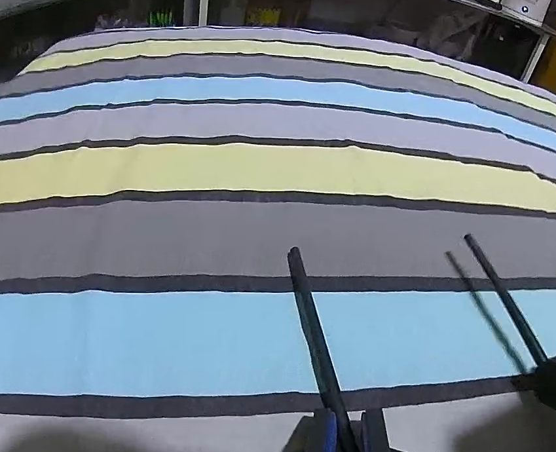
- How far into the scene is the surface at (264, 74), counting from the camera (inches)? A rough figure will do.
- approximately 12 in
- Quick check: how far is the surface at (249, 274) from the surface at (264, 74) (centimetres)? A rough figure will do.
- approximately 21 cm
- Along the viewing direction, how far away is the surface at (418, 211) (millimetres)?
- approximately 199 mm
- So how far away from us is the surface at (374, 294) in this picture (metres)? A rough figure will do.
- approximately 0.16 m
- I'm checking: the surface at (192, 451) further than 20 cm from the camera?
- no
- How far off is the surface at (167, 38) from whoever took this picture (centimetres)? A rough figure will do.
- approximately 38 cm
